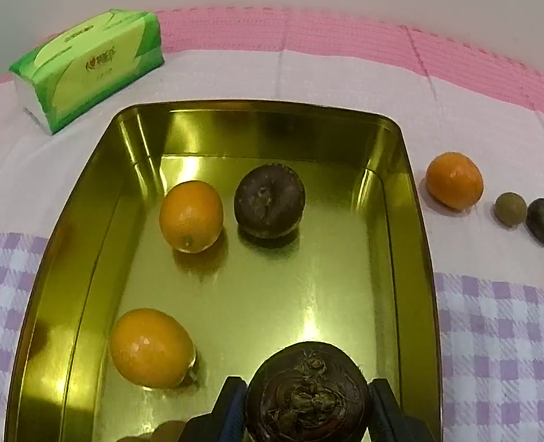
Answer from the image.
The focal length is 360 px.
> Checking: how far is the green tissue pack seen at x=91, y=67 from my camera right now? I need it in centimeters. Reply in plain English.
Measured from the camera, the green tissue pack seen at x=91, y=67 is 26.7 centimeters away.
> Distance from camera to the point at x=423, y=78: does it exceed 20 centimeters? True or false?
True.
> Tell me: the dark brown round fruit seen at x=307, y=403 or the gold-lined tin seen at x=396, y=227, which is nearer the camera? Reply in plain English.
Between the dark brown round fruit seen at x=307, y=403 and the gold-lined tin seen at x=396, y=227, the one closer to the camera is the dark brown round fruit.
> between the point at x=375, y=307 and the point at x=298, y=90 which is further from camera
Reply in plain English.
Comparing the point at x=375, y=307 with the point at x=298, y=90, the object at greater depth is the point at x=298, y=90.
> What's the camera's distance to the point at x=357, y=429? I need it in centimeters. Reply in plain English.
Measured from the camera, the point at x=357, y=429 is 9.1 centimeters away.
